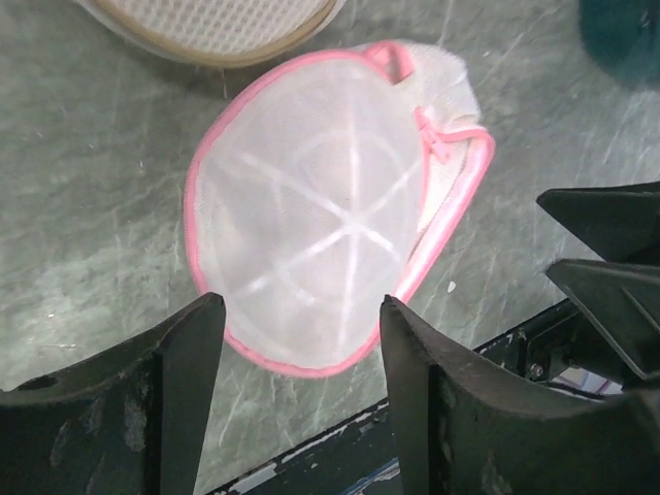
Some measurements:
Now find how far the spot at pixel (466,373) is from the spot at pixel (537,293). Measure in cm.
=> 41.5 centimetres
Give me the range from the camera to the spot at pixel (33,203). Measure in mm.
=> 193 millimetres
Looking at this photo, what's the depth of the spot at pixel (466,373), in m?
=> 0.082 metres
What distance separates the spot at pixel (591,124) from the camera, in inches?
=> 17.4 inches
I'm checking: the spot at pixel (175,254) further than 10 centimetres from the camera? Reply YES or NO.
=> YES
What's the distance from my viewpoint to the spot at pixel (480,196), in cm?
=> 36.7 centimetres
